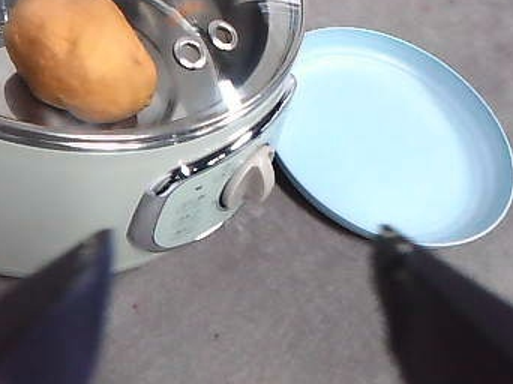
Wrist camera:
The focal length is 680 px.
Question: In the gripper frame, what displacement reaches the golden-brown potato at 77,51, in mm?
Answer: 90 millimeters left; 26 millimeters down; 237 millimeters forward

